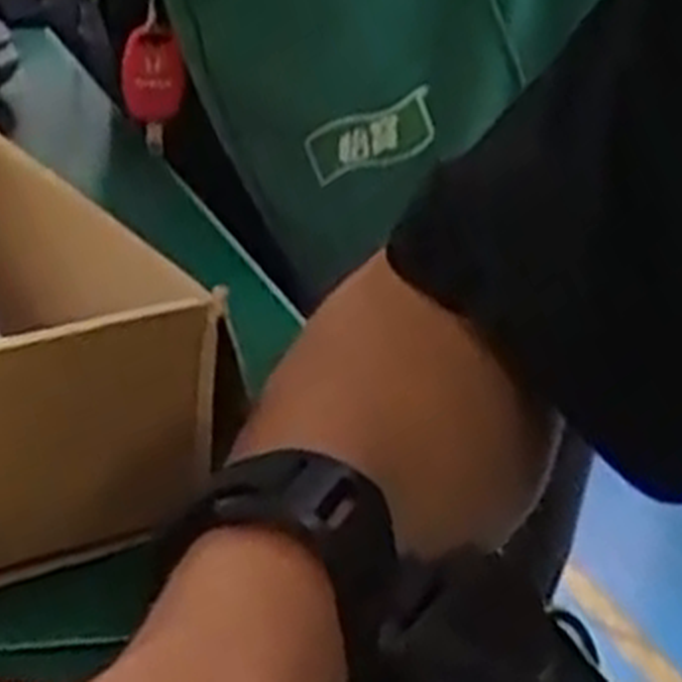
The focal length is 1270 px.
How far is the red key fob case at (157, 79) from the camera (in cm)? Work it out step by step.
Edges: (155, 22), (159, 123)
Physical size ≈ 5.7 cm
Apparent size = √((159 − 155)² + (123 − 22)²) = 101 px
Depth = focal length × physical size / apparent size = 1270 × 5.7 / 101 = 71.7 cm
